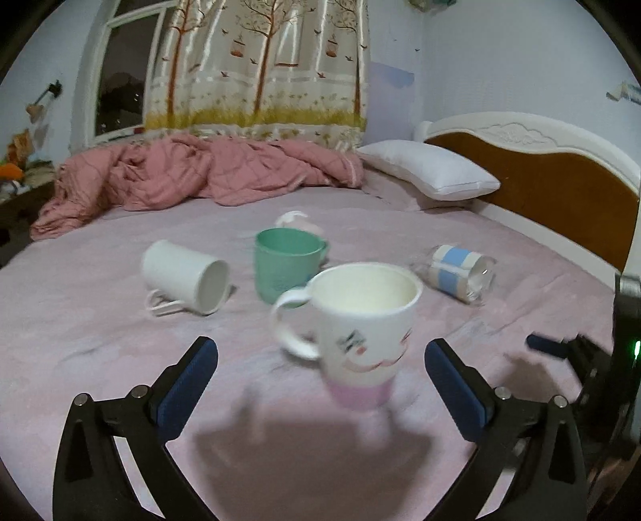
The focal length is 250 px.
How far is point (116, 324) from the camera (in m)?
0.234
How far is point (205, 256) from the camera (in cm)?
28.3
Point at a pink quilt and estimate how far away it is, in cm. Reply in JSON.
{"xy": [230, 170], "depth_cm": 89.1}
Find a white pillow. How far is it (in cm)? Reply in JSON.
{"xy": [446, 176], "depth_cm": 74.9}
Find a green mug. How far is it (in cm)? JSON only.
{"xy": [288, 255], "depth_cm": 28.4}
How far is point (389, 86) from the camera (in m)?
1.155
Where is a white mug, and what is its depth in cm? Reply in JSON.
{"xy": [185, 277], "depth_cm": 26.2}
